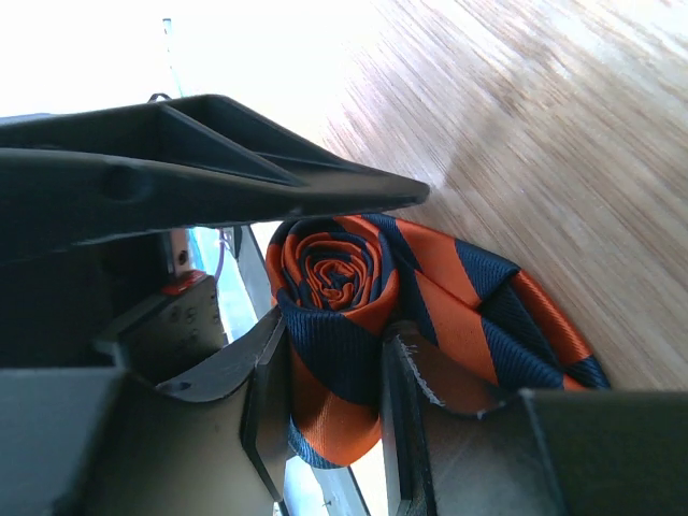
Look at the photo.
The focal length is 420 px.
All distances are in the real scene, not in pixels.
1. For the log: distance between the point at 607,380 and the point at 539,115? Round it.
Roughly 2 in.
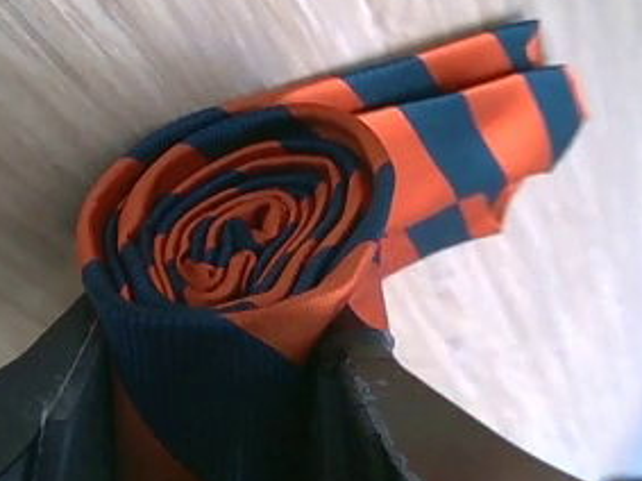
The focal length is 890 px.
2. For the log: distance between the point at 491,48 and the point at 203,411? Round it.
Roughly 6 in.
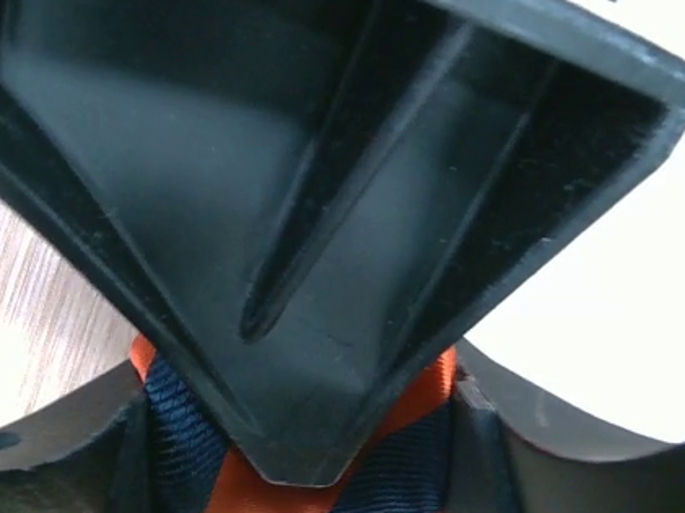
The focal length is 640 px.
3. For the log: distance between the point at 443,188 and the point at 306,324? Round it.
Roughly 1 in.
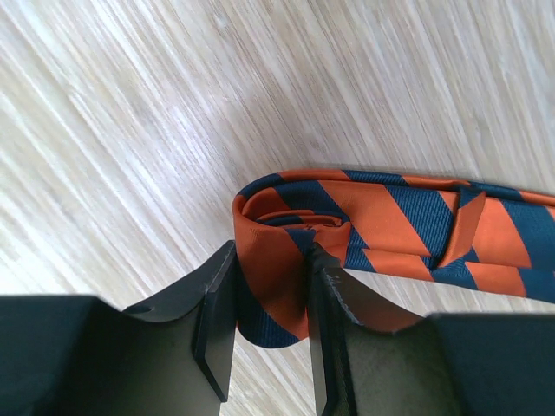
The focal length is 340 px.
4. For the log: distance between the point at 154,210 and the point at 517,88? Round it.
Roughly 7 in.
